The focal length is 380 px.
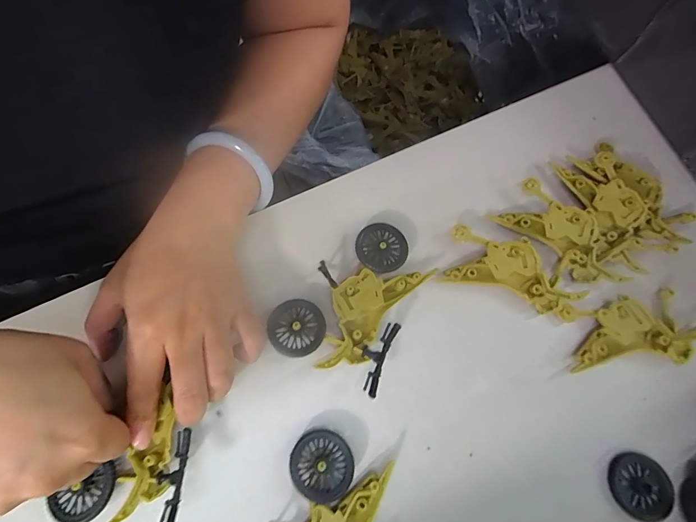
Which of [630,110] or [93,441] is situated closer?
[93,441]

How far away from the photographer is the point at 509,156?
0.33 metres

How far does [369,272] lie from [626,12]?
0.31m

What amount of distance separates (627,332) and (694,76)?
0.653 ft

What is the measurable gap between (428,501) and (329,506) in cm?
6.3

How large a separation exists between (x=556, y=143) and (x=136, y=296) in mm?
344

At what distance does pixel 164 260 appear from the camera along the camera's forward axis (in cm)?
21.7

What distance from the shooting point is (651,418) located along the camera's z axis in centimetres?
27.4

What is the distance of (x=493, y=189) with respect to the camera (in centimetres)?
31.5

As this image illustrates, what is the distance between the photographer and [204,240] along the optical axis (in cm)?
23.1

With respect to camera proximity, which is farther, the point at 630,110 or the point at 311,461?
the point at 630,110

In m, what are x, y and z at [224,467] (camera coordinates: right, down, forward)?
(-0.076, 0.126, 0.234)

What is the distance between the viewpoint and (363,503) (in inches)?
8.94

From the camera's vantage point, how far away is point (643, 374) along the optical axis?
27.7 cm

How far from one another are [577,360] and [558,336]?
0.02 meters

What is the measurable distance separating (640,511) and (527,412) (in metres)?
0.08

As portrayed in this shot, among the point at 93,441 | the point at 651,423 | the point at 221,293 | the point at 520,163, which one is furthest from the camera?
the point at 520,163

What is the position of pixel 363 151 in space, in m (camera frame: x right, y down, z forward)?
(0.016, -0.126, 0.434)

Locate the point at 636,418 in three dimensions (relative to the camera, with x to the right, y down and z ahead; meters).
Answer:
(0.191, 0.104, 0.272)

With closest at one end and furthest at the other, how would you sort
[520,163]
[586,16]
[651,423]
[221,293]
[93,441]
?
[93,441] → [221,293] → [651,423] → [520,163] → [586,16]

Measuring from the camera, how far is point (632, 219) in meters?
0.29

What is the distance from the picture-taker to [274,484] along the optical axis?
236 mm
